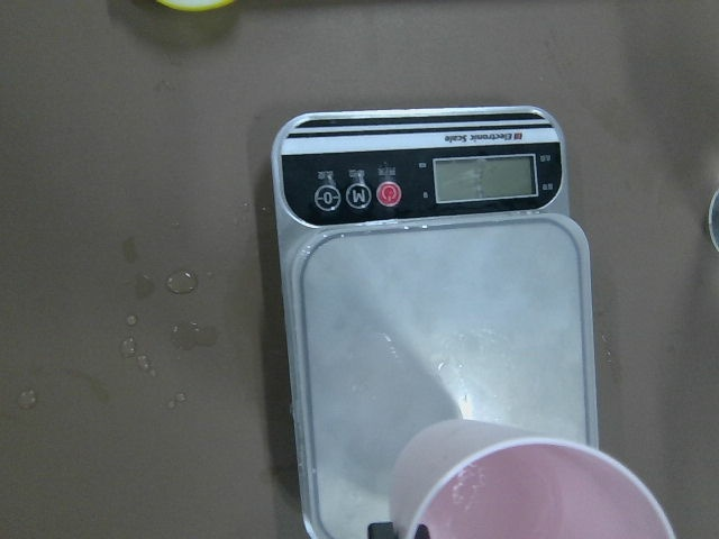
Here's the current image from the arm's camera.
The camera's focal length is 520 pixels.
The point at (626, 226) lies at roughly 11.8 inches from the camera.
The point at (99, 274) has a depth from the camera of 9.3 inches.
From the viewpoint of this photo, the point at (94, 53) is 9.2 inches away.
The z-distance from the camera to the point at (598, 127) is 11.5 inches.
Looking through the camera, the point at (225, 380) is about 9.9 inches away.
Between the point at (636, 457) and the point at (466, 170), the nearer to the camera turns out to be the point at (466, 170).
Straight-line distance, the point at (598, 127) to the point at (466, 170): 3.8 inches.
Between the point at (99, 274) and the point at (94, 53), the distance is 3.9 inches.
